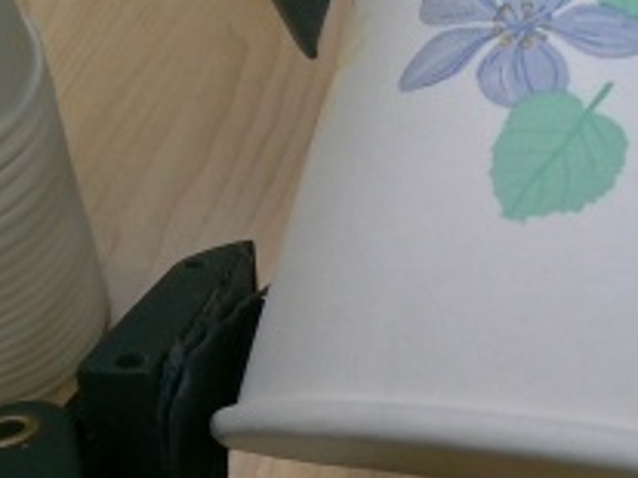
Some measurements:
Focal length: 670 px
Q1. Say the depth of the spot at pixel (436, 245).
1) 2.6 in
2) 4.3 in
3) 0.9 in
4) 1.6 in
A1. 1

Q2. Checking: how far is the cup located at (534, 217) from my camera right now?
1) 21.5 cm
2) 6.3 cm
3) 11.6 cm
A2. 2

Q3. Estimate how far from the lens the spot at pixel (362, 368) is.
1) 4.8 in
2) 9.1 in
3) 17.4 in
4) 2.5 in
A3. 4

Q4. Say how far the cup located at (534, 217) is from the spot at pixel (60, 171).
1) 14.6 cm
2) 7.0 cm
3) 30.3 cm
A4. 1

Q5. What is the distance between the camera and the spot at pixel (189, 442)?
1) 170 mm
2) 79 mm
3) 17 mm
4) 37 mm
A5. 2

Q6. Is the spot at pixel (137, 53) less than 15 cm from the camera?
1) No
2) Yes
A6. 1

